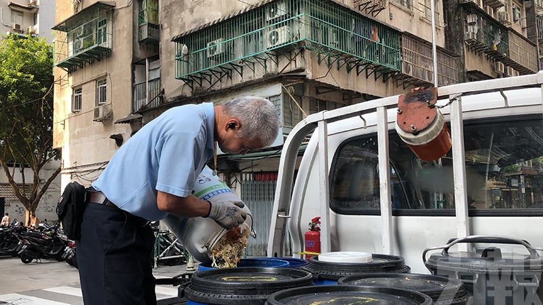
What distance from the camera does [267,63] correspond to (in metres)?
11.5

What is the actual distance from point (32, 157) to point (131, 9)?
9.32 m

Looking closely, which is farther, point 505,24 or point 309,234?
point 505,24

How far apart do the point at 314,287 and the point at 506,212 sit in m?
0.97

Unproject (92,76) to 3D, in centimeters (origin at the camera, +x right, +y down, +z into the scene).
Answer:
(-673, -287, 1808)

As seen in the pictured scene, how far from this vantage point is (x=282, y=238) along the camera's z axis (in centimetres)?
305

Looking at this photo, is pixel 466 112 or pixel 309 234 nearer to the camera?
pixel 466 112

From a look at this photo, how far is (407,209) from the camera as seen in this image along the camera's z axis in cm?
234

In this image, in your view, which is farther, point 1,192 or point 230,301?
point 1,192

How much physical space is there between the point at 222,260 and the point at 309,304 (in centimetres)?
72

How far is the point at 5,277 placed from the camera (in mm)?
9617

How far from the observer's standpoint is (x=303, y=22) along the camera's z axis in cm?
1057

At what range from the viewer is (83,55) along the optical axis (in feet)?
58.4

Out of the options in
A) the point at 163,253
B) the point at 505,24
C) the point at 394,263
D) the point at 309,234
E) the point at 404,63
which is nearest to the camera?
the point at 394,263

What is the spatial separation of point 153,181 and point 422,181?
1.29 m

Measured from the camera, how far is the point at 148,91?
1554cm

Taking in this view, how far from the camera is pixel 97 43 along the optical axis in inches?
684

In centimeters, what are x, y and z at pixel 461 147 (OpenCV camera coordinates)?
(82, -2, 207)

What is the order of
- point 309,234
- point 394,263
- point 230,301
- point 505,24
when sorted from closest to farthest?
point 230,301, point 394,263, point 309,234, point 505,24

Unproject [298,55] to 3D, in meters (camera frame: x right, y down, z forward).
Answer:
(0.63, -2.22, 10.94)

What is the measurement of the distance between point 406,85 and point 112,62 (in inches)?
402

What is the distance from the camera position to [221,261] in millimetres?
2131

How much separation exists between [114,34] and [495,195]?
1695 cm
